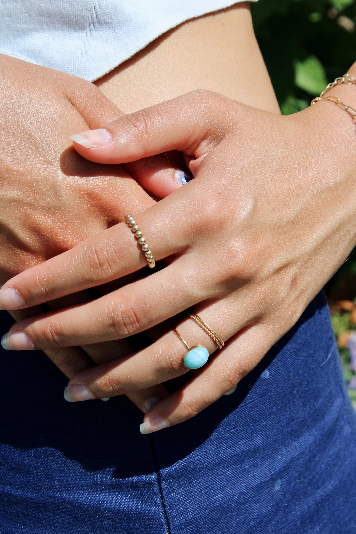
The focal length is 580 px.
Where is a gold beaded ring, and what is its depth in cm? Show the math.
Position in the image: (141, 240)
Opposite edges: (128, 215), (154, 266)
Size in pixels = √((154 − 128)² + (266 − 215)²) = 57 px
Actual size ≈ 1.8 cm
Depth = focal length × actual size ÷ size in pixels = 580 × 1.8 ÷ 57 = 18.3 cm
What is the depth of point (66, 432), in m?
0.211
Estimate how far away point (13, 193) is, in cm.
17.5
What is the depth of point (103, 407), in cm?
21.0
